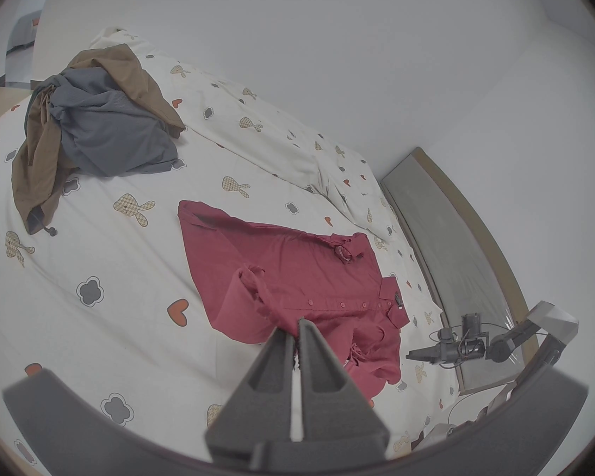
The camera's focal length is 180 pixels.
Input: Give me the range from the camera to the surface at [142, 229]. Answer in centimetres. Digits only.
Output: 26.4
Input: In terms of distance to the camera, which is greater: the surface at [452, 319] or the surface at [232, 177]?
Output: surface at [452, 319]
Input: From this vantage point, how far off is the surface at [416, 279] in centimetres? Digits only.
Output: 81.2
